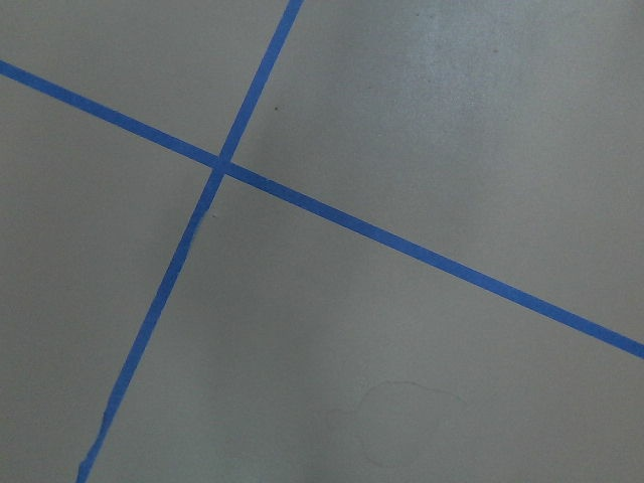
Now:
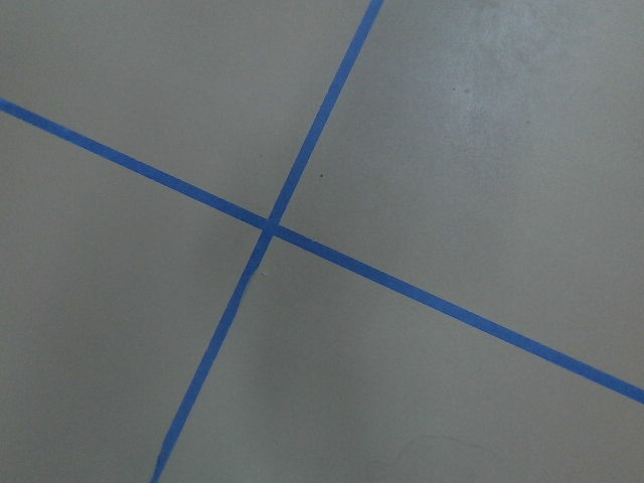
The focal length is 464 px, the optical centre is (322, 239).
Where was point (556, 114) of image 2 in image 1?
[525, 42]
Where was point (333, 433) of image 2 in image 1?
[291, 382]
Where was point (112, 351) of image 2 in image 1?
[49, 302]
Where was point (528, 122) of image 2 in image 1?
[496, 51]
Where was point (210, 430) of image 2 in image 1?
[160, 383]
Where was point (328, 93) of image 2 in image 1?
[282, 17]
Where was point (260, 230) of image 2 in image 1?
[210, 168]
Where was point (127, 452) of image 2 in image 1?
[69, 410]
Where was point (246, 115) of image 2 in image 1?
[192, 41]
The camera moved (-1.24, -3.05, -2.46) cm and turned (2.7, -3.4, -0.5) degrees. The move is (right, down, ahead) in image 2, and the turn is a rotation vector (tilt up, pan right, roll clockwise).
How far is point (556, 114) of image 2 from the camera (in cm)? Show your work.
Same point in image 1: (525, 42)
Lens distortion: small
Without the rotation = (525, 42) rotated by (-2.7, 3.4, 0.5) degrees = (556, 64)
Shift in y = 64 - 114 = -50 px
Pixels from centre = 64 - 239 = -175 px
Depth = (focal length × move down - pixels from centre × move ahead) / shift = (464 × (-3.05) - (-175) × (-2.46)) / (-50) = (-1415.2 - 430.5) / (-50) = -1845.7 / (-50) = 36.9 cm
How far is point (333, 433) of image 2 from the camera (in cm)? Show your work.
Same point in image 1: (291, 382)
Lens distortion: small
Without the rotation = (291, 382) rotated by (-2.7, 3.4, 0.5) degrees = (317, 406)
Shift in y = 406 - 433 = -27 px
Pixels from centre = 406 - 239 = 167 px
Depth = (focal length × move down - pixels from centre × move ahead) / shift = (464 × (-3.05) - 167 × (-2.46)) / (-27) = (-1415.2 - (-410.82)) / (-27) = -1004.38 / (-27) = 37.2 cm
